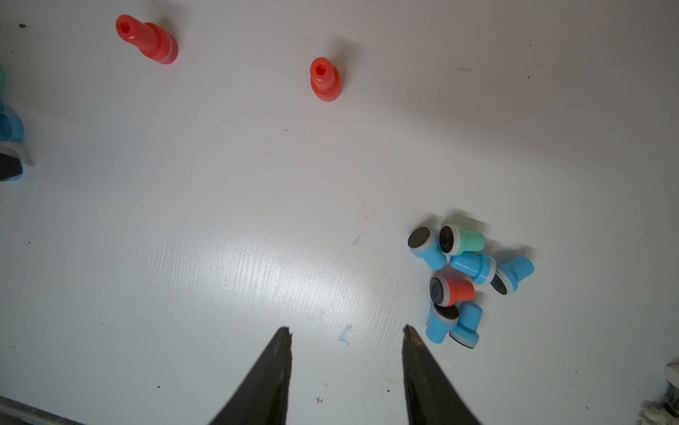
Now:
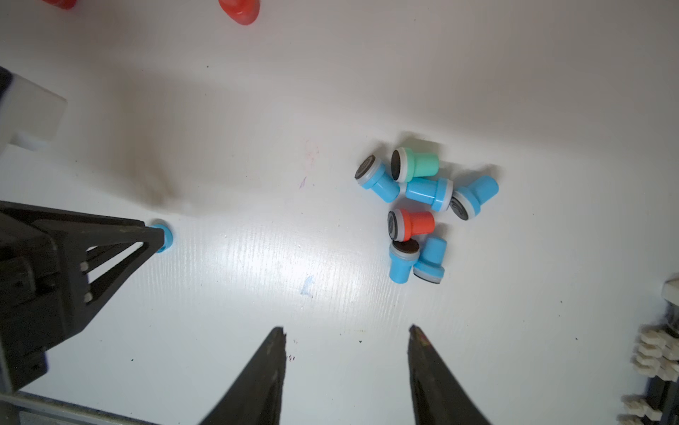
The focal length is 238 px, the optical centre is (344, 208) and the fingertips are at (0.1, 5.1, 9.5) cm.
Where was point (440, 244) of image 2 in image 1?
[476, 312]
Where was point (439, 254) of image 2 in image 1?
[475, 321]
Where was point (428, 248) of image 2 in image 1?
[465, 314]
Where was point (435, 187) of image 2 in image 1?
[480, 263]
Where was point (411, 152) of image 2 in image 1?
[462, 230]
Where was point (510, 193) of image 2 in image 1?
[542, 272]
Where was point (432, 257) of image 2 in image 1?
[468, 323]
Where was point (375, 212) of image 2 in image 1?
[418, 275]
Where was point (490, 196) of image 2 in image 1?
[526, 275]
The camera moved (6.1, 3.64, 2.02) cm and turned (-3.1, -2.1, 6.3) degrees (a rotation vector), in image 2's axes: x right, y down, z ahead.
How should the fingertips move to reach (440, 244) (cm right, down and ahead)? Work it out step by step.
Same point in image 1: (476, 312)
Lens distortion: small
Without the rotation = (476, 312) rotated by (3.1, 2.1, -6.3) degrees = (495, 284)
Parallax in x = 495 - 440 = 55 px
Pixels from centre = 495 - 344 = 151 px
Depth = (focal length · move right - pixels from centre · move ahead) / parallax = (238 · 6.1 - 151 · 2.02) / 55 = (1451.8 - 305.02) / 55 = 1146.78 / 55 = 20.9 cm
Right of the camera ≈ 8.4 cm
Down from the camera ≈ 2.9 cm
Offset = (right, down, depth) - fingertips = (8.4, 2.9, 20.9) - (0.1, 5.1, 9.5) = (8.3, -2.2, 11.4) cm
Between the fingers? no
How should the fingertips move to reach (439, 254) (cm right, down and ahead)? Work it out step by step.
Same point in image 1: (475, 321)
Lens distortion: small
Without the rotation = (475, 321) rotated by (3.1, 2.1, -6.3) degrees = (494, 293)
Parallax in x = 494 - 439 = 55 px
Pixels from centre = 494 - 344 = 150 px
Depth = (focal length · move right - pixels from centre · move ahead) / parallax = (238 · 6.1 - 150 · 2.02) / 55 = (1451.8 - 303) / 55 = 1148.8 / 55 = 20.9 cm
Right of the camera ≈ 8.3 cm
Down from the camera ≈ 3.7 cm
Offset = (right, down, depth) - fingertips = (8.3, 3.7, 20.9) - (0.1, 5.1, 9.5) = (8.2, -1.4, 11.4) cm
Between the fingers? no
